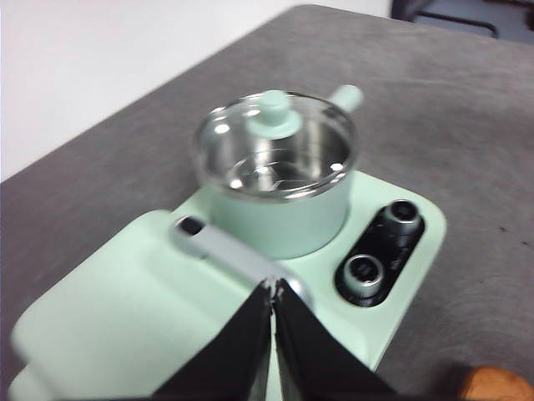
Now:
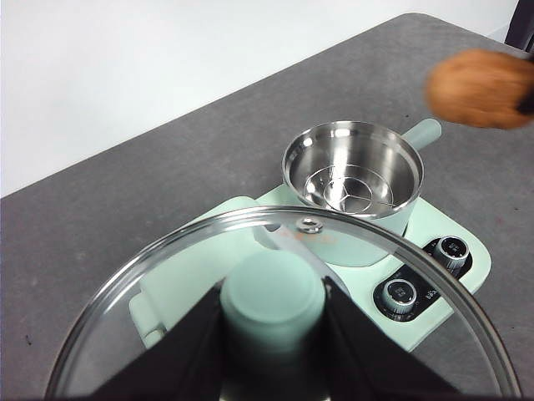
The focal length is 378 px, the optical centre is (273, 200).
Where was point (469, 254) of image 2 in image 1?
[419, 214]
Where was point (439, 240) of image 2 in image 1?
[387, 207]
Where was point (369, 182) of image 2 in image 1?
[298, 164]
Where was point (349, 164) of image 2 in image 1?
[271, 148]
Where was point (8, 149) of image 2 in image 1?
out of view
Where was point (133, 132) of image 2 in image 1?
[6, 172]
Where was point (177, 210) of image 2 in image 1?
[76, 250]
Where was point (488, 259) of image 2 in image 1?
[439, 215]
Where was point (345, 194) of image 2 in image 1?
[276, 180]
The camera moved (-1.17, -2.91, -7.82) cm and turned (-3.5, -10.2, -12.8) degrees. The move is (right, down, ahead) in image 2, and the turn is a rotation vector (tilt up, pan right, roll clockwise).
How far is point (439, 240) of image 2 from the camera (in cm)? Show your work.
Same point in image 1: (387, 207)
Lens distortion: small
With the camera's turn undone = (387, 207) rotated by (3.5, 10.2, 12.8) degrees = (462, 218)
Parallax in x = 462 - 439 = 23 px
Pixels from centre = 462 - 273 = 189 px
Depth = (focal length * move right - pixels from centre * move ahead) / parallax = (378 * (-1.17) - 189 * (-7.82)) / 23 = (-442.26 - (-1477.98)) / 23 = 1035.72 / 23 = 45.0 cm
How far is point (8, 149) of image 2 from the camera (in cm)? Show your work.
Same point in image 1: out of view, so can't triangulate
Estimated depth: about 58.9 cm
